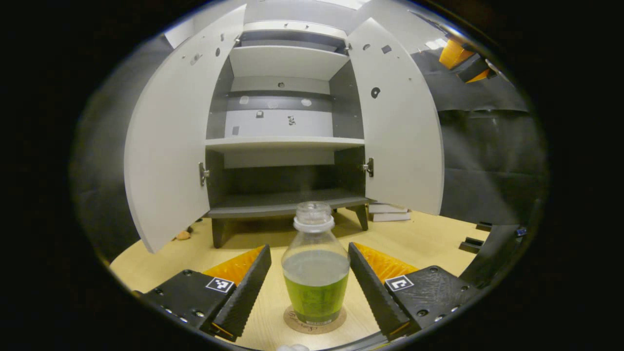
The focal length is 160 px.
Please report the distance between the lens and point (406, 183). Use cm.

30.8

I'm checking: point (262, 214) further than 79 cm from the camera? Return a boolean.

False

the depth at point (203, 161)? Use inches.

12.2

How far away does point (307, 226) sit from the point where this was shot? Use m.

0.119

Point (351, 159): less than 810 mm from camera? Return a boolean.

True

